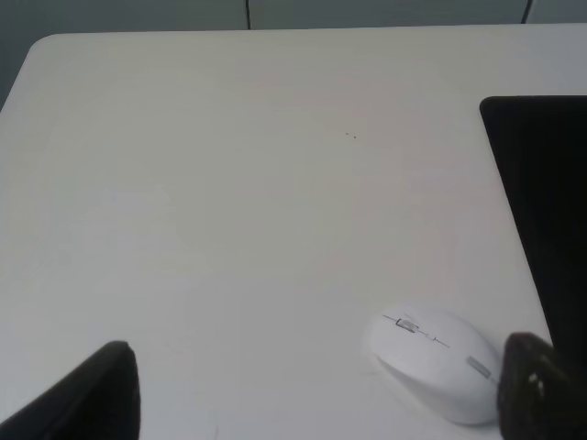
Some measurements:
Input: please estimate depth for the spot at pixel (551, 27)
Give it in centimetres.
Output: 66.1 cm
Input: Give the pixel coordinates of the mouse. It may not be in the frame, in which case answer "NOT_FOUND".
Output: (440, 362)
